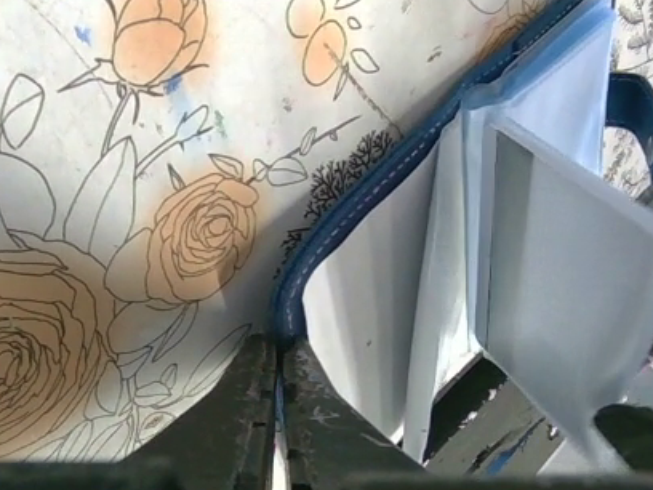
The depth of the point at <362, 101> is 149 mm.
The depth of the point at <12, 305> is 102 mm.
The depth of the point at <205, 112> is 117 mm.
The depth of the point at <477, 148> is 177 mm.
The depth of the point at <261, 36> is 120 mm.
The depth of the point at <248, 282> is 143 mm.
